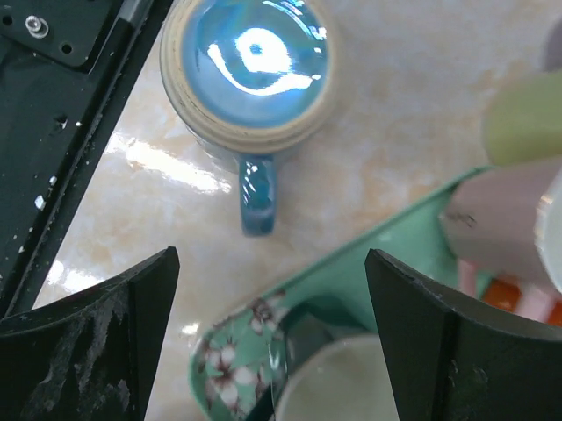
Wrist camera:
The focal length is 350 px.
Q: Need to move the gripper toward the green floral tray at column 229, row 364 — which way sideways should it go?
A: Left
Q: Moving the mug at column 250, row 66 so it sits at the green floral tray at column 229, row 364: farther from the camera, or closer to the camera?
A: Farther
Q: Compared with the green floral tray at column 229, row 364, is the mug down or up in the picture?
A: Up
